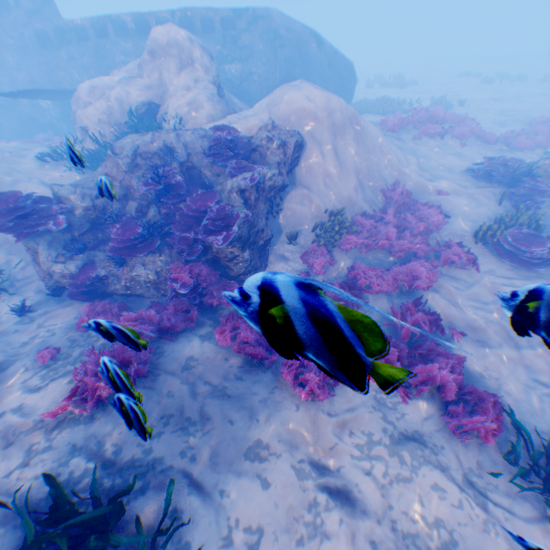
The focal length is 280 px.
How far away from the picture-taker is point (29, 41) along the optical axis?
17.6 metres

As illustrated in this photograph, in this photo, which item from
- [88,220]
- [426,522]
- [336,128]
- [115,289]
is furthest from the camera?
[336,128]

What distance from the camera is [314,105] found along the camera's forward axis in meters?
9.90

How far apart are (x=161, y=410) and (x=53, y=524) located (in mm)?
1902

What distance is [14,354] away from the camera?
6.42 metres

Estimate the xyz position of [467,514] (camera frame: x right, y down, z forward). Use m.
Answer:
(2.92, 3.62, 4.16)

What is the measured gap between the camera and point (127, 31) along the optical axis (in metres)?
17.0

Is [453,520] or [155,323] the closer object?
[453,520]

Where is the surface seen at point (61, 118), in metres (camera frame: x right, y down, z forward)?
(-14.82, -10.88, 19.08)

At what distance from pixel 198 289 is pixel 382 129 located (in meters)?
14.2

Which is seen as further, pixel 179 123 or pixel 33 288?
pixel 179 123

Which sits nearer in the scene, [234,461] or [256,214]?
[234,461]

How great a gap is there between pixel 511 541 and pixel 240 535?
13.0ft

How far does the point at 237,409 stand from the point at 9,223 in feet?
26.0

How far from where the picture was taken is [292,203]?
9.97 m

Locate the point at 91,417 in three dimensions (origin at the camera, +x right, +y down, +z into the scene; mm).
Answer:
(-3120, 2418, 4676)

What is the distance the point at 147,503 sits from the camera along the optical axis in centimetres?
387

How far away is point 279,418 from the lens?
197 inches

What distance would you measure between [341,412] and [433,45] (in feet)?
318

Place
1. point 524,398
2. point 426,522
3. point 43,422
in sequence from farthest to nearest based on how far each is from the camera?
point 524,398 > point 43,422 > point 426,522

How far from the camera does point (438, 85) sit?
95.6ft

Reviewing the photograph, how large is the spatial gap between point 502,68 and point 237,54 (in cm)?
4048

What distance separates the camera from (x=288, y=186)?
9945 mm
